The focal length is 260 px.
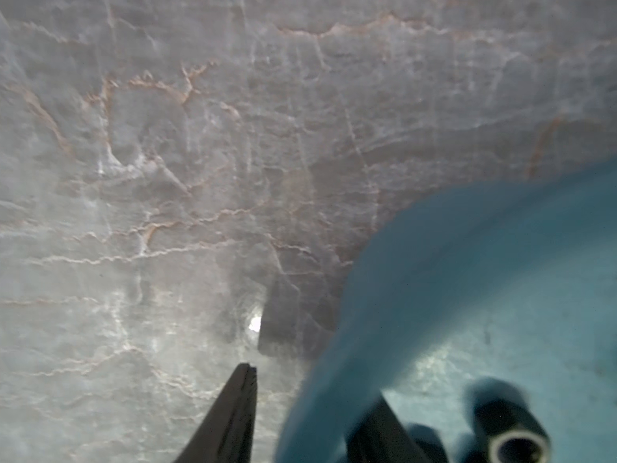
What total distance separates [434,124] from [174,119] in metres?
0.08

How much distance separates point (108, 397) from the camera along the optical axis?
4.84 inches

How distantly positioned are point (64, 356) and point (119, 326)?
38 mm

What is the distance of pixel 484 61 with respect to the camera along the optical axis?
7.6 cm

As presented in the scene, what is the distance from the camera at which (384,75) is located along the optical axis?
0.259ft

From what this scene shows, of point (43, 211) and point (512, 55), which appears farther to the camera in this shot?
point (43, 211)

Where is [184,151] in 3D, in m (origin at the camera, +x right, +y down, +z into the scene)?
(-0.044, -0.026, 0.090)

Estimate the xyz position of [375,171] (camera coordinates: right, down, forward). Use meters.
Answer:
(0.021, -0.018, 0.086)

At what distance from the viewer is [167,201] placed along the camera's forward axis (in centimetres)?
9.5

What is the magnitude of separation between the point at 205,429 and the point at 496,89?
11.6 cm

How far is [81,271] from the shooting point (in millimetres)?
107

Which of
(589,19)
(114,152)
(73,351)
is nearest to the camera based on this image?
(589,19)

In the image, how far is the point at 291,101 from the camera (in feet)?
0.27

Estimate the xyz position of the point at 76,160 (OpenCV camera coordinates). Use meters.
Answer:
(-0.089, -0.025, 0.095)

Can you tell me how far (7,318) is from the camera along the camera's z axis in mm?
118

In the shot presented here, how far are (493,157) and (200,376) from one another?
13.2 cm

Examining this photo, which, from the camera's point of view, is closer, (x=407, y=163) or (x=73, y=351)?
(x=407, y=163)

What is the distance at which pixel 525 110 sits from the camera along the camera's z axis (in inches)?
3.07

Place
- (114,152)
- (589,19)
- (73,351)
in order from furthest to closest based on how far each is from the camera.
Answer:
1. (73,351)
2. (114,152)
3. (589,19)

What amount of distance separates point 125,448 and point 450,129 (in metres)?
0.19

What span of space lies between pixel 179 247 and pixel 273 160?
0.160 feet

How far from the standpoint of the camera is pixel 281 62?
0.08 metres

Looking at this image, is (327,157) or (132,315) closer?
(327,157)
